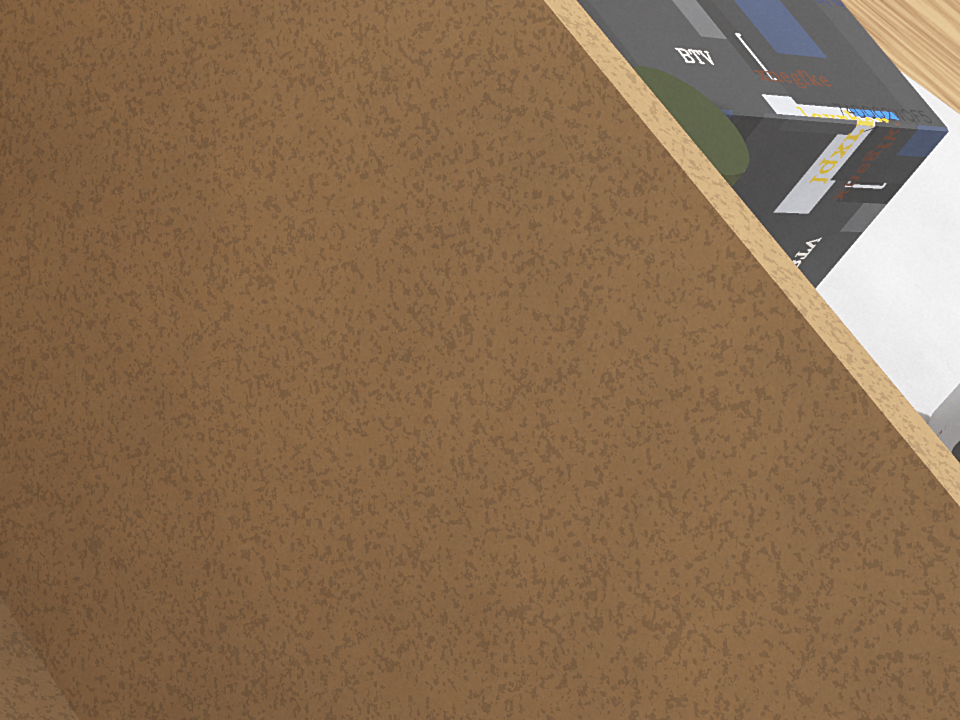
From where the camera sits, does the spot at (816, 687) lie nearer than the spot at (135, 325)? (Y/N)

Y

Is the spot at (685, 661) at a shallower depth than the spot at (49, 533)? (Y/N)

Y

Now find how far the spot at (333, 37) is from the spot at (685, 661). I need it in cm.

~12.1 cm

